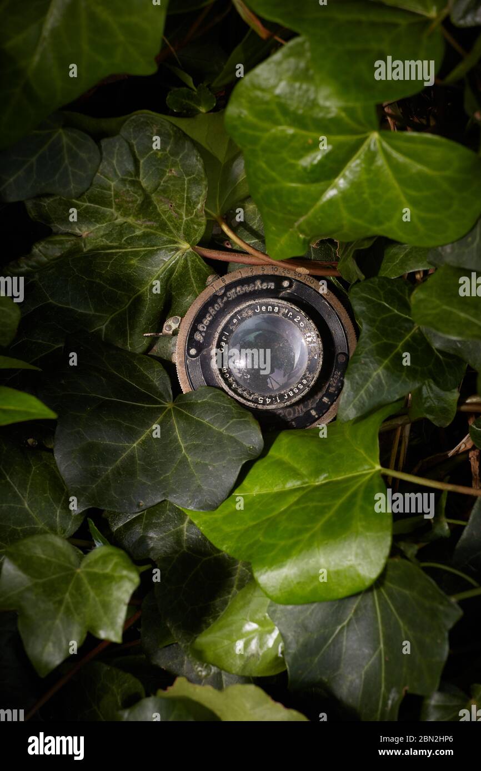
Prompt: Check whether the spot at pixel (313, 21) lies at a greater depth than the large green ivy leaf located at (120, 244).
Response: no

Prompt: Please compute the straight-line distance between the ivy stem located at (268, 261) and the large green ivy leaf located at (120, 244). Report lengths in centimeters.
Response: Roughly 4.4 cm in a straight line.

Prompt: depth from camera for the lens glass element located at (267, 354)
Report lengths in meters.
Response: About 0.242 m from the camera.

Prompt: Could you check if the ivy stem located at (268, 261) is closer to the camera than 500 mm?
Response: yes

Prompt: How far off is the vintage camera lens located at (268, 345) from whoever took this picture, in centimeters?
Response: It's 24.2 cm away.

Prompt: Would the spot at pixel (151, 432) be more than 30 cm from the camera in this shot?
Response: no

